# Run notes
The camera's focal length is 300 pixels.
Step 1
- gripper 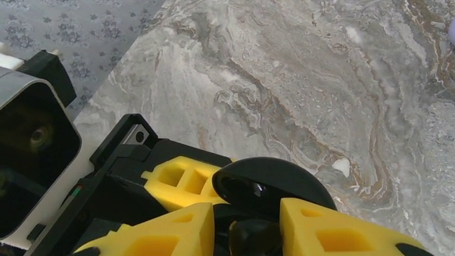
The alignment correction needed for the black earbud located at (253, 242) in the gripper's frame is 0.2 cm to the right and 0.6 cm down.
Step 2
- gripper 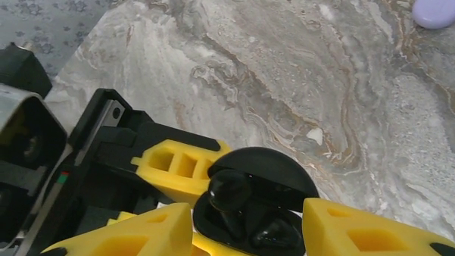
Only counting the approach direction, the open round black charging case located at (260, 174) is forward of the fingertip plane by 1.9 cm.
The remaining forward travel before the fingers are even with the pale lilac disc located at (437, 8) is 28.4 cm.
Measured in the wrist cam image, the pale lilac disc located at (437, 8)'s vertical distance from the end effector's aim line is 2.6 cm up.
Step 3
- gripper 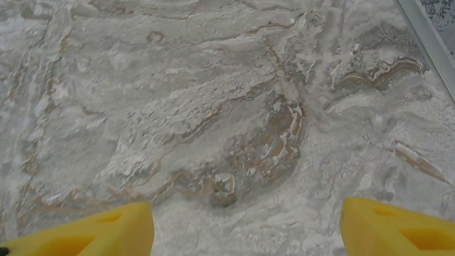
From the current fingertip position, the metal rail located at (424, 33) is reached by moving 17.8 cm to the right, 1.0 cm up and 21.9 cm forward.
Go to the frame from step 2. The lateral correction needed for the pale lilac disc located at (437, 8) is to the right.
